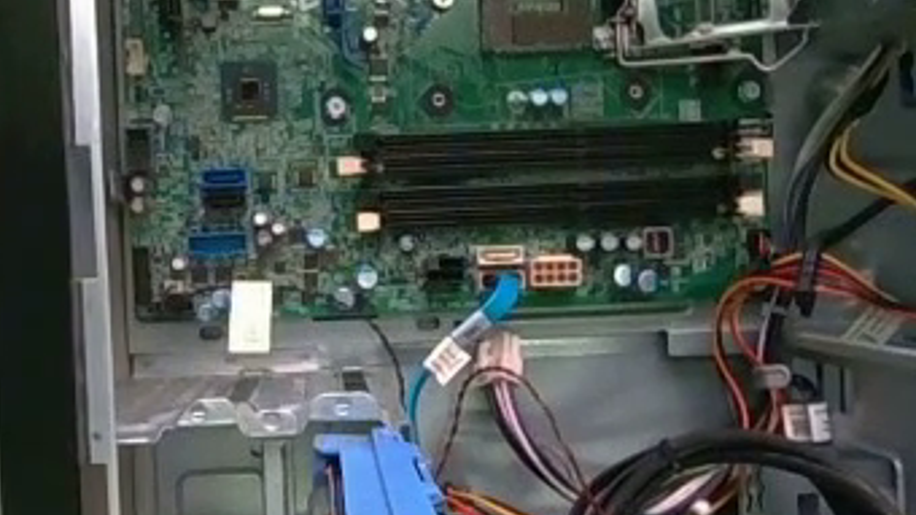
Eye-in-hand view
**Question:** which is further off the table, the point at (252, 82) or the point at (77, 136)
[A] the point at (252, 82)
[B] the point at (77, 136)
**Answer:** [B]

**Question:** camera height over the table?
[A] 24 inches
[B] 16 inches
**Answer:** [B]

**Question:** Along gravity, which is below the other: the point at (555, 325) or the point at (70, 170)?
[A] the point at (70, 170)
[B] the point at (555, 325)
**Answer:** [B]

